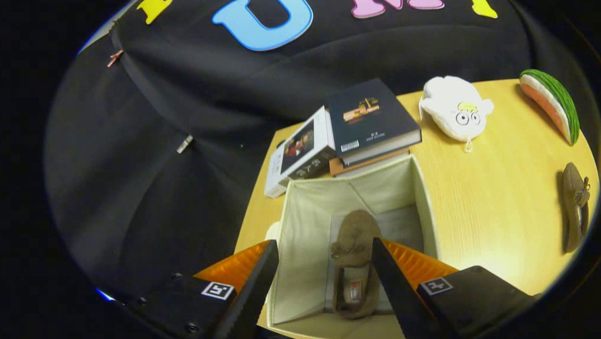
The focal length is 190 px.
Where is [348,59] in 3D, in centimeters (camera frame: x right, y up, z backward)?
(15.1, 43.3, -54.4)

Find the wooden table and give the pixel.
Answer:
[497, 199]

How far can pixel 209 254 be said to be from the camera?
30.97 inches

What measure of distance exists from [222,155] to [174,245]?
0.584 m

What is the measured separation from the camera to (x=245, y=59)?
575 mm

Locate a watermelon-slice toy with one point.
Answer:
(553, 102)

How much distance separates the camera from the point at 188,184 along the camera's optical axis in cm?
83.8

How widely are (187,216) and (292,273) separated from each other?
0.757 metres

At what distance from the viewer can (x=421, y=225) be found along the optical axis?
0.930 ft

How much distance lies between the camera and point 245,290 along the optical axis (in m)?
0.078

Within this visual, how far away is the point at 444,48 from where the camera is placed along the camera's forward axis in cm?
40.4

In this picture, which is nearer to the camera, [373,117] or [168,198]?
[373,117]

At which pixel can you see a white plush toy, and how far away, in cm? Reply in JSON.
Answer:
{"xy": [456, 108], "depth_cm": 29.2}

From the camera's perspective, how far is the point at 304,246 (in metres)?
0.290

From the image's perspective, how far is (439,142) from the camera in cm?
37.5

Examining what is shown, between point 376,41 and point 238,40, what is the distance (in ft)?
1.561

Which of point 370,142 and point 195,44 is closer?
point 370,142

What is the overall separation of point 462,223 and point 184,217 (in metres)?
1.004

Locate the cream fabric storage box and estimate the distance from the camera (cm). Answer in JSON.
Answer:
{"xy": [303, 229], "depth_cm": 30.1}

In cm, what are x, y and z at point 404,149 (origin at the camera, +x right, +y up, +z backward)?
(19.8, 4.5, -33.0)

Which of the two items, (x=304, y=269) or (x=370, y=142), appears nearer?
(x=304, y=269)
